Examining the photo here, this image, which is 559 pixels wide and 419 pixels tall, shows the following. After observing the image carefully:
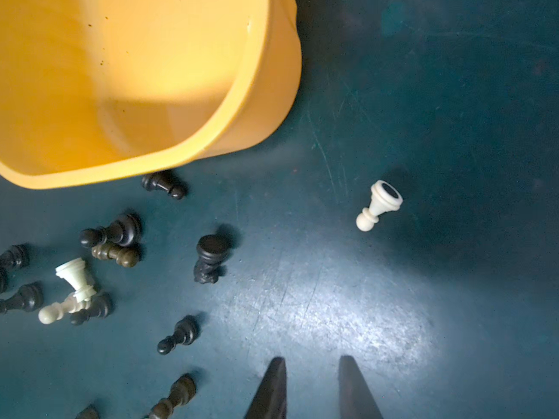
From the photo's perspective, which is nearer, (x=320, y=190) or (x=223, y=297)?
(x=320, y=190)

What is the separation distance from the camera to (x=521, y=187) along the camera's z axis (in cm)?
12.2

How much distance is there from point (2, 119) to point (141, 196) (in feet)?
0.246

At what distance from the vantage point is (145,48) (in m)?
0.188

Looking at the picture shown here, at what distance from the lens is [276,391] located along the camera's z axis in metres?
0.077

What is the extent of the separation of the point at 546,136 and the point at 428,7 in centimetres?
7.6

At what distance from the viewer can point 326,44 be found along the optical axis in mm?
151

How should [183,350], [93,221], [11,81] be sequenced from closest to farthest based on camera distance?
[11,81], [183,350], [93,221]

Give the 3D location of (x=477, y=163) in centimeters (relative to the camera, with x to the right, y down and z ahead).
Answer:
(9.3, -2.0, 12.8)

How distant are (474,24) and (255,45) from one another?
4.15 inches

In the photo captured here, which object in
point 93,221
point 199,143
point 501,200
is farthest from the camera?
point 93,221

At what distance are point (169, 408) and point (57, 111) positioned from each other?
0.592 ft

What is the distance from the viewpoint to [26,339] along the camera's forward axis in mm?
273

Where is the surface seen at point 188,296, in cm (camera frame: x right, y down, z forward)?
(-6.0, 5.5, 19.9)

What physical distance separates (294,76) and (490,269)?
0.125m

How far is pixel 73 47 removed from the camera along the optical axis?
0.191m

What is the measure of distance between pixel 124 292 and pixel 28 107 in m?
0.123

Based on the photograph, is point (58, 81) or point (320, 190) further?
point (58, 81)

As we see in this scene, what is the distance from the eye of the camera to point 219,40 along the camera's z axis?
17.0 cm

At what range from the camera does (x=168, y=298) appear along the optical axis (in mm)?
206

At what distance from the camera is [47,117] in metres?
0.173

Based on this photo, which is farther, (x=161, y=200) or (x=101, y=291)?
(x=101, y=291)

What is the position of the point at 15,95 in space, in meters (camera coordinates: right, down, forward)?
(-0.137, -0.056, 0.164)
